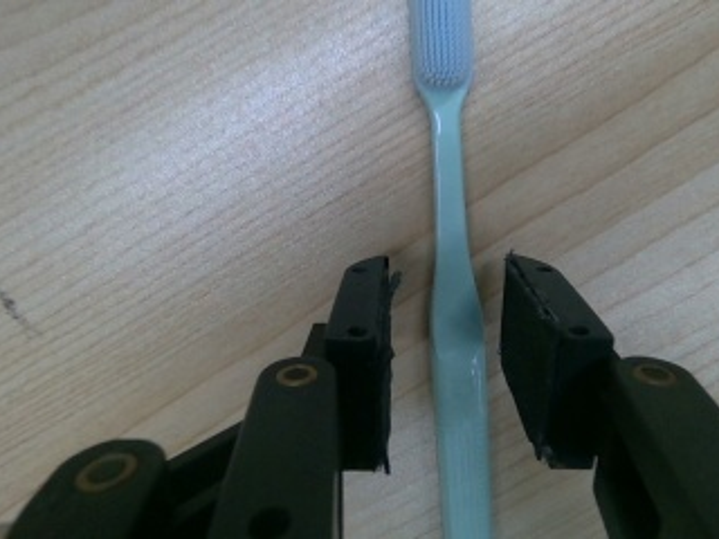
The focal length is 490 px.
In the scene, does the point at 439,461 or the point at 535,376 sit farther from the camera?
the point at 439,461

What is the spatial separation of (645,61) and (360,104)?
61 mm

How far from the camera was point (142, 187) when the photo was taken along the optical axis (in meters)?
0.113

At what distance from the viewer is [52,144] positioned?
0.112 metres

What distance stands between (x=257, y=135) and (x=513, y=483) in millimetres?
108

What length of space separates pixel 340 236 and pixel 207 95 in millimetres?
41

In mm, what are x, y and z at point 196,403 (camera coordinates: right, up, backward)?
(-41, -34, -126)

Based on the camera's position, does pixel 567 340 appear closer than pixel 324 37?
Yes

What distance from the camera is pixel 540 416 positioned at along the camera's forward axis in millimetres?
76

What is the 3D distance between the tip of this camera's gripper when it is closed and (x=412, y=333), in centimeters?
1.1

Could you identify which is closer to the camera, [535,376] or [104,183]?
[535,376]

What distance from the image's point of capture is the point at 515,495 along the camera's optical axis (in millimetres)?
126

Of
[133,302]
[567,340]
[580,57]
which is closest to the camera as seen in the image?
[567,340]

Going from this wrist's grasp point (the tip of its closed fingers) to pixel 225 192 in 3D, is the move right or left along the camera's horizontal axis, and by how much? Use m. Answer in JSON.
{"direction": "left", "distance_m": 0.048}

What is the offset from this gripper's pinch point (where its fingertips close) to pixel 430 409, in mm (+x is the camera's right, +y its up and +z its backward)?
(-1, -28, -10)

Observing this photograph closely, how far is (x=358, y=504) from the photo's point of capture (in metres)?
0.130

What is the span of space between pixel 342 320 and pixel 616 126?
0.247ft

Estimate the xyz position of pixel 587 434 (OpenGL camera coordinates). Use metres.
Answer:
(0.036, -0.026, -0.074)

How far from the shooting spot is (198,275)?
0.385 ft

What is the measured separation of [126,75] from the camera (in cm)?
10.7

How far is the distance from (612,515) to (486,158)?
7.2 cm

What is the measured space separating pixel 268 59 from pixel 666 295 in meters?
0.105

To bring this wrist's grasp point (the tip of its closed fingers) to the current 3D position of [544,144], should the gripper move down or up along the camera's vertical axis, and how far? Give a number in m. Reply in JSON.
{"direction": "up", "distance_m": 0.035}

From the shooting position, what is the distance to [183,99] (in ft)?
0.353

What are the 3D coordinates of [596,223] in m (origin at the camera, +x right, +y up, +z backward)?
(0.054, 0.011, -0.108)

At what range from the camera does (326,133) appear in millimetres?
107

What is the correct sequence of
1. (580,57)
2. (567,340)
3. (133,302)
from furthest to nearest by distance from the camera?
(133,302)
(580,57)
(567,340)
